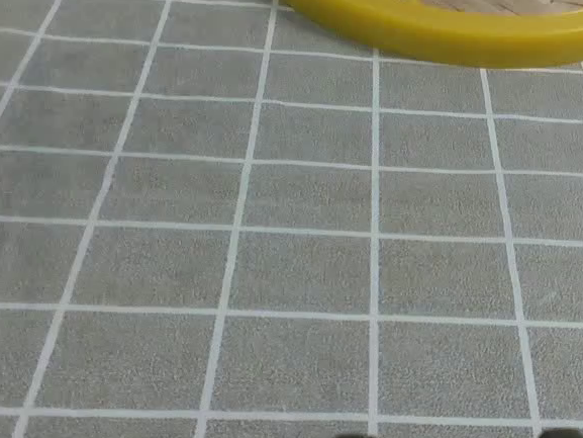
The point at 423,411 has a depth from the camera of 262 mm.
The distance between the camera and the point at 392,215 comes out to 328 mm.
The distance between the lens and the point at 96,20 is 429 mm.
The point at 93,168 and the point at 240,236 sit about 66 mm from each other.
